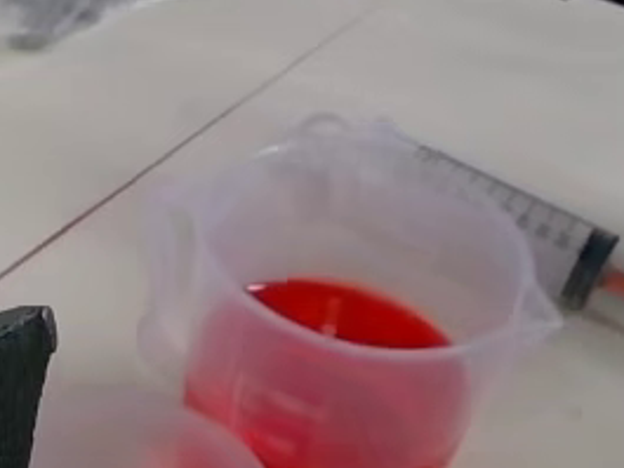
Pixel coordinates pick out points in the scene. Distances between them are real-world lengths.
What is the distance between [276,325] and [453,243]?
8.5 cm

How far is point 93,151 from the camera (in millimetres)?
432

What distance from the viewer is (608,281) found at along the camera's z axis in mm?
404

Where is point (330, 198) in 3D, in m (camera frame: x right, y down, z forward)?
(0.006, -0.011, 0.297)

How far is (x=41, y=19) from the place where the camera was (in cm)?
49.4

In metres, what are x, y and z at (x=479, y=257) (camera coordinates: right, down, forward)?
(0.050, 0.007, 0.281)

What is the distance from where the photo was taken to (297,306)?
0.989 ft

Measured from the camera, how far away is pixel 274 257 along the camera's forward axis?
0.301 m

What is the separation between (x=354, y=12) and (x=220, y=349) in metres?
0.405

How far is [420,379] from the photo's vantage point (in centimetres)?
22.8

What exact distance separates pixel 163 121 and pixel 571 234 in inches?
8.03

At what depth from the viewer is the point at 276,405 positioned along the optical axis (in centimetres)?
23.6

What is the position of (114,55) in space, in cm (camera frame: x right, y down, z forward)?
(-10.7, -9.6, 50.4)

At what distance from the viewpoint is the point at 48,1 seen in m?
0.501

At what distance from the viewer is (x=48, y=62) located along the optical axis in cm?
48.7
